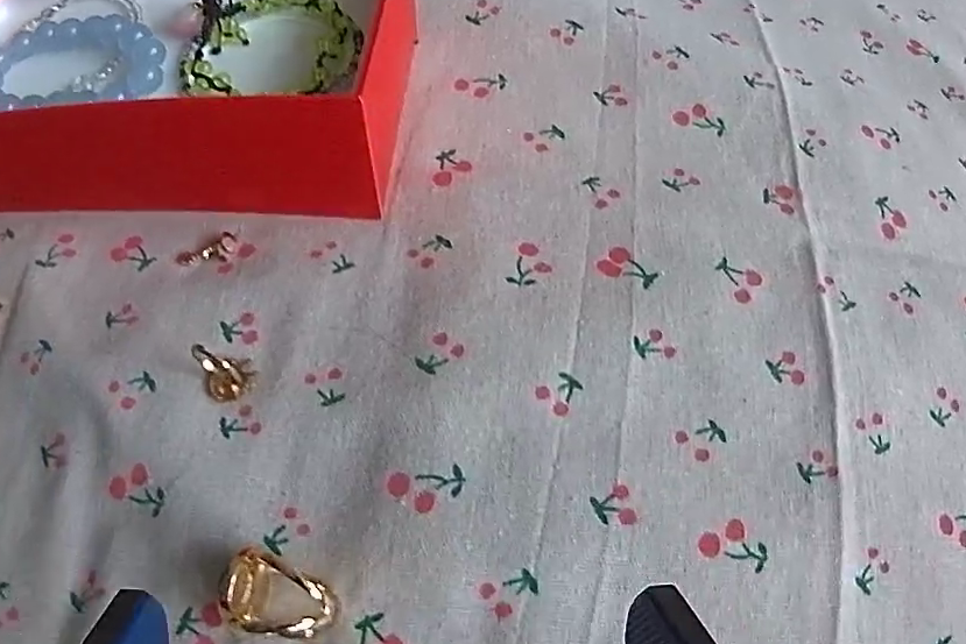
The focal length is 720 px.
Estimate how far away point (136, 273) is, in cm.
21.9
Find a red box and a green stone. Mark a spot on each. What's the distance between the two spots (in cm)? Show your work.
Red box: pixel (161, 161), depth ≈ 20.3 cm
Green stone: pixel (277, 596), depth ≈ 16.1 cm
Offset in the image plane ≈ 12.8 cm
Depth offset = 20.3 − 16.1 = 4.2 cm
Straight-line distance = √(offset in the image plane² + depth offset²) = √(12.8² + 4.2²) = 13.5 cm
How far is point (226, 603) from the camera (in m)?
0.156
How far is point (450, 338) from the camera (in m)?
0.195
